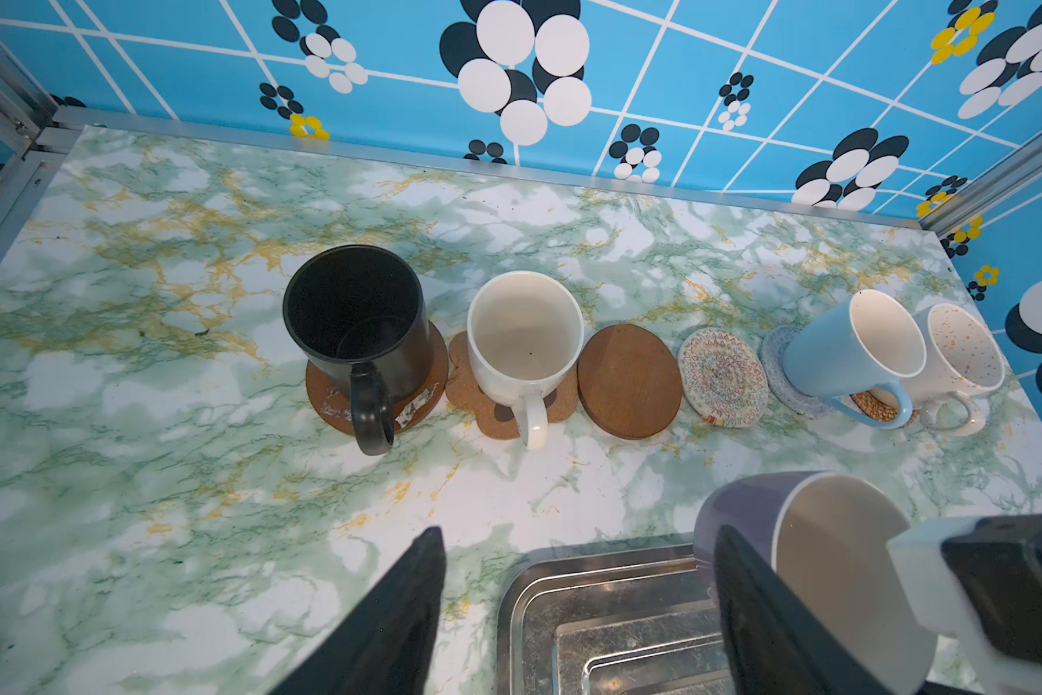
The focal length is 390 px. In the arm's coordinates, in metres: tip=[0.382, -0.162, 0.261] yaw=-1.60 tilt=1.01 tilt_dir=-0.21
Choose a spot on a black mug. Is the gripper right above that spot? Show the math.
Black mug: at (354, 305)
Spot straight below the gripper: (487, 555)
Offset right in the image ≈ -0.126 m
Offset up in the image ≈ 0.163 m
Image right, in the arm's axes = (cos(yaw), sin(yaw)) = (cos(-1.60), sin(-1.60)) = (-0.029, -1.000)
Image up, in the arm's axes = (-sin(yaw), cos(yaw)) = (1.000, -0.029)
Move = offset right × image right + offset up × image up = -0.126 × (-0.029, -1.000) + 0.163 × (1.000, -0.029) = (0.167, 0.121) m
New position = tip + move = (0.382, -0.162) + (0.167, 0.121) = (0.549, -0.041) m
Length of the move = √(0.167² + 0.121²) = 0.206 m
Lined up (within 0.02 m)? 0.206 ≥ 0.02, so no
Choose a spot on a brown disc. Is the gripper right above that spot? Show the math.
Brown disc: at (628, 375)
Spot straight below the gripper: (487, 555)
Offset right in the image ≈ 0.123 m
Offset up in the image ≈ 0.149 m
Image right, in the arm's axes = (cos(yaw), sin(yaw)) = (cos(-1.60), sin(-1.60)) = (-0.029, -1.000)
Image up, in the arm's axes = (-sin(yaw), cos(yaw)) = (1.000, -0.029)
Move = offset right × image right + offset up × image up = 0.123 × (-0.029, -1.000) + 0.149 × (1.000, -0.029) = (0.145, -0.127) m
New position = tip + move = (0.382, -0.162) + (0.145, -0.127) = (0.527, -0.289) m
Length of the move = √(0.145² + (-0.127)²) = 0.193 m
Lined up (within 0.02 m)? 0.193 ≥ 0.02, so no
